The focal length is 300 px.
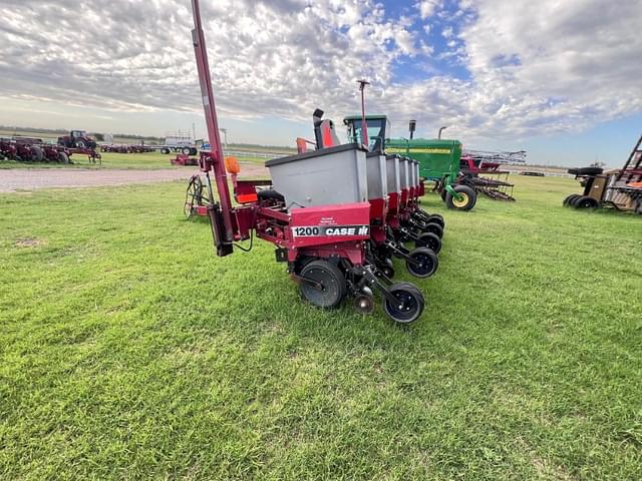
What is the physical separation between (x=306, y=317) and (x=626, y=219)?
36.8 ft

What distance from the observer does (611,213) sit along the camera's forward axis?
1017 cm

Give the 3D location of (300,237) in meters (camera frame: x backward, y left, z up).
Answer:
(-2.88, 0.20, 0.02)

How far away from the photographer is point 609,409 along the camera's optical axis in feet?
6.60

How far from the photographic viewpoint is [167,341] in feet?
8.38

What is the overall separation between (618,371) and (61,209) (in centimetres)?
1016

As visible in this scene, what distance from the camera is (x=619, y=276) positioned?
4414 millimetres

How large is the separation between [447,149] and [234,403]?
1160 cm

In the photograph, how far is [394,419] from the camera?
6.21 ft

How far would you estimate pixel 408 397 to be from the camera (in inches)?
81.3

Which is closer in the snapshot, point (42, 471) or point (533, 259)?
point (42, 471)

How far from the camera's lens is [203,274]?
3977 mm

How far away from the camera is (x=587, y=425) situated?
6.21 feet

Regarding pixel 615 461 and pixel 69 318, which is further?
pixel 69 318

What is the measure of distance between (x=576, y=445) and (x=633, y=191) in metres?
12.3

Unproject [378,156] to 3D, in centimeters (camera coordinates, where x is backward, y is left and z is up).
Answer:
(-344, -67, 97)

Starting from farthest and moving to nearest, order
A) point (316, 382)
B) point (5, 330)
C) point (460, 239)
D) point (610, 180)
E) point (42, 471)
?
1. point (610, 180)
2. point (460, 239)
3. point (5, 330)
4. point (316, 382)
5. point (42, 471)

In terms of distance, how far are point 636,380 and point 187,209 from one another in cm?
828

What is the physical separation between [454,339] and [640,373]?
4.49ft

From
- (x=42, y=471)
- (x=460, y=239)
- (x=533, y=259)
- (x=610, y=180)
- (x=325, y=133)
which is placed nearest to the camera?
(x=42, y=471)

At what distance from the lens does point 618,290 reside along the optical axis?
3896 mm

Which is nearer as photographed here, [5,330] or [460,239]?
[5,330]

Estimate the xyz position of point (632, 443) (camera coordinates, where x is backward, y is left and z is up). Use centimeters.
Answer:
(-181, -189, -123)
